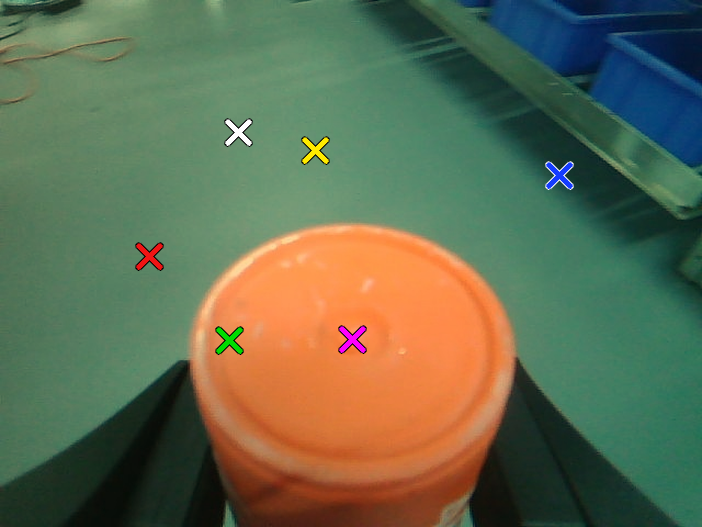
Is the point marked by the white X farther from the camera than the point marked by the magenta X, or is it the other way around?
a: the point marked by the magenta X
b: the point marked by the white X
b: the point marked by the white X
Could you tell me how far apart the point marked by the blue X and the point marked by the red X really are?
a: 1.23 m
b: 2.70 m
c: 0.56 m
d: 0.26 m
a: 1.23 m
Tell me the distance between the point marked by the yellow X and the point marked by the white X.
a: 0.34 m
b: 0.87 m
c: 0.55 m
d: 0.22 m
a: 0.34 m
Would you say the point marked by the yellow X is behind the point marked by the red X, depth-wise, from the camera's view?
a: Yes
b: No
a: Yes
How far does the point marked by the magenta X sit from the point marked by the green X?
0.02 m
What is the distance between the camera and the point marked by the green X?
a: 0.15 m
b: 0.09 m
b: 0.09 m
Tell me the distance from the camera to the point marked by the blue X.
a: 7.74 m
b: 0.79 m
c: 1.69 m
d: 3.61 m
c: 1.69 m
